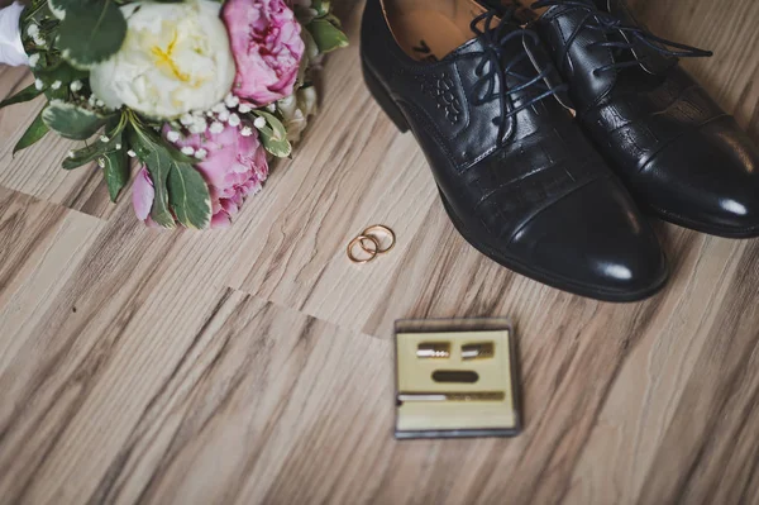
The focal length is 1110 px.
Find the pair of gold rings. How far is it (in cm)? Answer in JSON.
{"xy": [371, 244], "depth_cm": 79.0}
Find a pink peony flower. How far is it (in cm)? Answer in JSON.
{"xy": [218, 171], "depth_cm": 75.1}
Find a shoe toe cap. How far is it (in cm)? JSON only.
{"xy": [596, 244], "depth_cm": 71.2}
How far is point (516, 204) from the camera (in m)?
0.730
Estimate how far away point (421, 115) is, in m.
0.768
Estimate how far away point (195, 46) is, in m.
0.675
